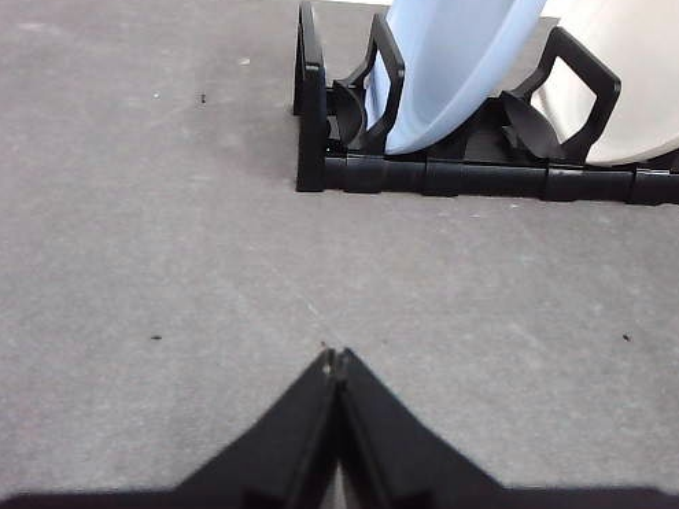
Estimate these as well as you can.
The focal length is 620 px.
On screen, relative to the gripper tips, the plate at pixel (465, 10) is higher.
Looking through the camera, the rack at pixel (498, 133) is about 0.460m away.
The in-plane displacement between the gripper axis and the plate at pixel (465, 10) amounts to 0.082m right and 0.071m up.
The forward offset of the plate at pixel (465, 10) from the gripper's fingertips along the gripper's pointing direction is 0.323m.
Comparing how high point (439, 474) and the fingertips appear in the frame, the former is lower.
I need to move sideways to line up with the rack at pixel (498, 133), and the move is 0.118m right.
